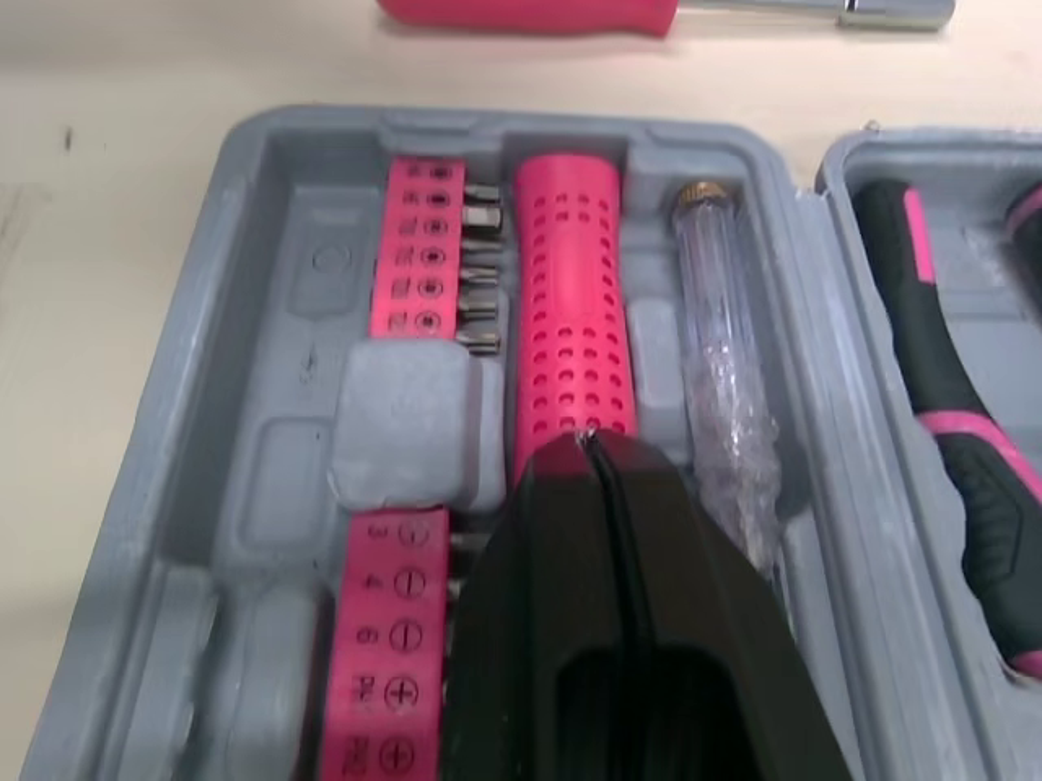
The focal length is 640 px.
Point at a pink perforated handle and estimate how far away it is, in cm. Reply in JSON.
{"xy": [573, 349], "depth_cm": 11.4}
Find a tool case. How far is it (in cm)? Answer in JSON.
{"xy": [189, 676], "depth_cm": 8.9}
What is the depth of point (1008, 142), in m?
0.14
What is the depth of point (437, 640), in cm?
9.4
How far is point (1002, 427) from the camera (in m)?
0.12
